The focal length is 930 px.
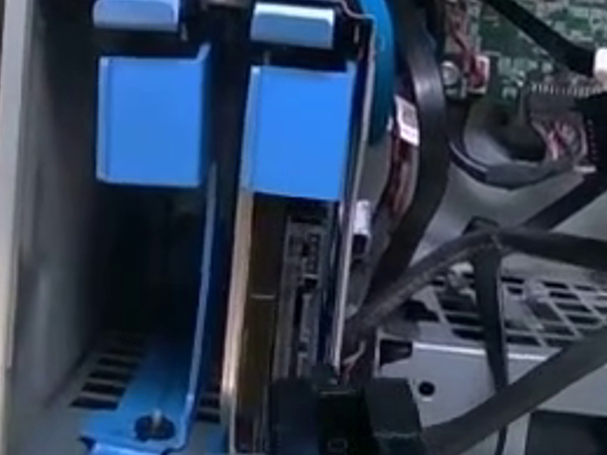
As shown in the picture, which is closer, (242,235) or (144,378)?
(242,235)

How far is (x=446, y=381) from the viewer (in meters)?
0.26

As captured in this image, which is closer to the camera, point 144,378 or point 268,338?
point 268,338

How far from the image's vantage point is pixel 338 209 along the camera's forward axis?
7.72 inches

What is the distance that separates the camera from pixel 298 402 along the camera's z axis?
15.1 cm

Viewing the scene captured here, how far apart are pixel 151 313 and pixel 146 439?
0.320 ft

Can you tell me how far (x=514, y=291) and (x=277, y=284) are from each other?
12.5cm

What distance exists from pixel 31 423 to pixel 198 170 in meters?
0.08

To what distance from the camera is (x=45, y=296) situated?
22.7cm

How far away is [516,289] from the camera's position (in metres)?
0.30

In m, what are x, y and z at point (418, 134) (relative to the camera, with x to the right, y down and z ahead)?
(0.028, -0.023, 0.225)

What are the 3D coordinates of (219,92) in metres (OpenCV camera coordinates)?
(-0.018, -0.029, 0.198)

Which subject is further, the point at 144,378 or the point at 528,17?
the point at 528,17

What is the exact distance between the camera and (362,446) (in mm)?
147

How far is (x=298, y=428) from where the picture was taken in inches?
5.55

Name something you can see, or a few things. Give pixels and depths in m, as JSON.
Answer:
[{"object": "disk", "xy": [291, 134], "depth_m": 0.187}]

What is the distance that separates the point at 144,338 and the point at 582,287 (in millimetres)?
150

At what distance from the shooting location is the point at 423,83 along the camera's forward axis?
0.22m
